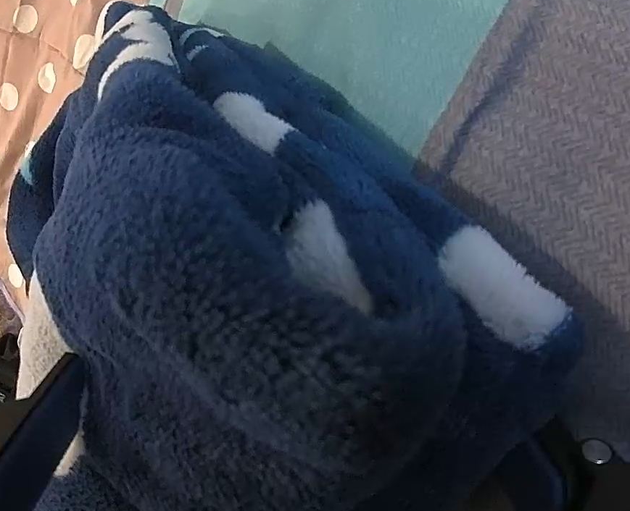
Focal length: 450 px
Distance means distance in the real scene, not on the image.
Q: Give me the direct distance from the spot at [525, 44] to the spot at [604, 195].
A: 4 centimetres
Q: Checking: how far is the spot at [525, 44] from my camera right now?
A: 9 centimetres
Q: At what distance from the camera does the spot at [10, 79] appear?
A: 82 centimetres
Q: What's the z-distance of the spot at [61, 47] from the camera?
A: 74 centimetres
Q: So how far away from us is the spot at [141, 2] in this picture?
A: 59 centimetres
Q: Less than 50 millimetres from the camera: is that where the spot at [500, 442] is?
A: no
